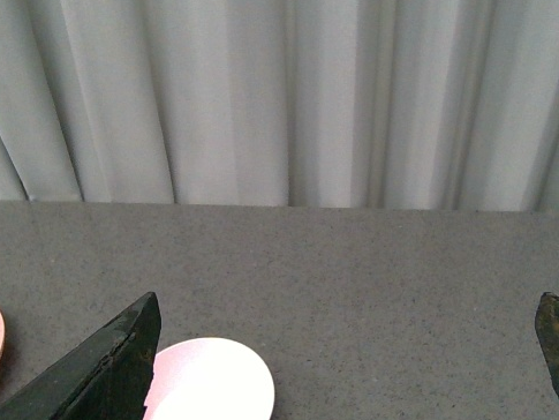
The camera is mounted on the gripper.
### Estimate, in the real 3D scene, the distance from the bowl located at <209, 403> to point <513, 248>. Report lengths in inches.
Roughly 16.6 in in a straight line.

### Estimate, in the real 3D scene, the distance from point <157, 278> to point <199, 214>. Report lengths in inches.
Roughly 5.5 in in a straight line.

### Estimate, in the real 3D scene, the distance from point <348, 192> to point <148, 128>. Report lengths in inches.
Roughly 11.7 in in a straight line.

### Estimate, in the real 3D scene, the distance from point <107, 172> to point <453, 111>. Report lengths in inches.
Roughly 19.5 in in a straight line.

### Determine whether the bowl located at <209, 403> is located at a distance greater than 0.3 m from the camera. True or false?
true

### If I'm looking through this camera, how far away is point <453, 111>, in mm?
Depth: 609 mm.

